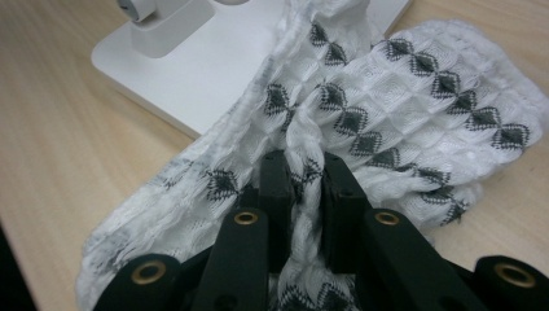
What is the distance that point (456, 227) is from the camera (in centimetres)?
9.2

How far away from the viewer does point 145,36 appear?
0.433ft

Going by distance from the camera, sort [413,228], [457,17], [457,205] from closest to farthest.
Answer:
[413,228], [457,205], [457,17]

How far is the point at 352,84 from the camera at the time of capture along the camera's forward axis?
0.101 meters

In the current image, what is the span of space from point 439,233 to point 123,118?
14.7cm

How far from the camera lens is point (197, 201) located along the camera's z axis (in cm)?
8.6

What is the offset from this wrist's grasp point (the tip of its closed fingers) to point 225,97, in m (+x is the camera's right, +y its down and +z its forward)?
(-0.031, -0.035, 0.017)

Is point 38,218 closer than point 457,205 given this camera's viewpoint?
No

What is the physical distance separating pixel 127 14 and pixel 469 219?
0.162 meters

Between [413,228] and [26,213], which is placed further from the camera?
[26,213]

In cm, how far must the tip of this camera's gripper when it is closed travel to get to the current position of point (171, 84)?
7.4

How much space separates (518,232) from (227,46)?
0.491 feet

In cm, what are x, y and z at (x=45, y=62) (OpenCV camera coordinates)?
(-13.7, -5.7, 16.8)

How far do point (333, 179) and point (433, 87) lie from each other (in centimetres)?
5.2

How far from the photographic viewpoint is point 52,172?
0.130 m

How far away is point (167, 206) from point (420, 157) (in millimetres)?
84

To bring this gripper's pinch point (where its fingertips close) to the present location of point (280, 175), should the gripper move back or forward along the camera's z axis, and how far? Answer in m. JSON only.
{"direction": "back", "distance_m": 0.028}

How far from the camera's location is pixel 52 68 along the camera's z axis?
166 mm

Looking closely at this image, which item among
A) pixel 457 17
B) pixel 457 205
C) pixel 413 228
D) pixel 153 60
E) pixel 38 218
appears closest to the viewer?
pixel 413 228

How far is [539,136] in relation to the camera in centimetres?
9.0

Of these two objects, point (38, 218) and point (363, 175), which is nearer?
point (363, 175)

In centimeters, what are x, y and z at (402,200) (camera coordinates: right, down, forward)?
(4.3, 1.5, 9.3)

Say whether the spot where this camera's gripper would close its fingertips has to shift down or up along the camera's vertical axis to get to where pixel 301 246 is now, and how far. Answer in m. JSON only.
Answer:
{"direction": "down", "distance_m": 0.018}

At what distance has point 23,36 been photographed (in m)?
0.182

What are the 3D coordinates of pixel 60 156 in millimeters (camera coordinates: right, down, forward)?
(-102, 0, 134)

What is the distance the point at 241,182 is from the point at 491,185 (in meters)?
0.102

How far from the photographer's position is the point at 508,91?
0.096 meters
